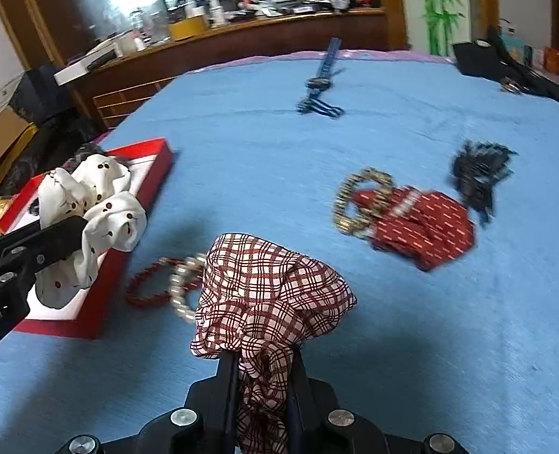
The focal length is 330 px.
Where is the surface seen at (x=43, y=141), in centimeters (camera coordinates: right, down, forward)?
(-85.4, -34.7, 96.9)

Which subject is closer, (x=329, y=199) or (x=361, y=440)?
(x=361, y=440)

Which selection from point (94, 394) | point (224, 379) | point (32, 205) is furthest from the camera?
point (32, 205)

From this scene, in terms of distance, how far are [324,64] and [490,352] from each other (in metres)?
0.511

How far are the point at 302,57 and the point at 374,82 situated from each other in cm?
22.1

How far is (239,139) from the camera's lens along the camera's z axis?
1.373 ft

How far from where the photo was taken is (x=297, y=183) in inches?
12.85

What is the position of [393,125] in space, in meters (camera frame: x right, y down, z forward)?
(0.143, -0.129, 0.386)

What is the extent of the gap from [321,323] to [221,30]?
90.2cm

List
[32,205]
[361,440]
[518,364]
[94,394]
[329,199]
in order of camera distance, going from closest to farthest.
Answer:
[361,440] < [518,364] < [94,394] < [329,199] < [32,205]

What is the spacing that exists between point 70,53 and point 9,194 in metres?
0.674

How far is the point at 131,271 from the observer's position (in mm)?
278

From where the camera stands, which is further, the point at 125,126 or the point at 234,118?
the point at 125,126

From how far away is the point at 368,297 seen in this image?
0.217m

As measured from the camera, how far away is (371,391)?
0.169m

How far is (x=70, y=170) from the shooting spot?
35.2 cm

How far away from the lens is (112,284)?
25.9 centimetres

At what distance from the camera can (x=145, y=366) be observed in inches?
8.05

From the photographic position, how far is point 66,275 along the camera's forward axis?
15.4cm

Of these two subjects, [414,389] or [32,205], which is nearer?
[414,389]

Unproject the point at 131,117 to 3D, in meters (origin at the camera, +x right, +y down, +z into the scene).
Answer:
(-0.300, -0.236, 0.613)

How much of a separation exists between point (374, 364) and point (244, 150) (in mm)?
294

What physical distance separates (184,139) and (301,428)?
450 millimetres
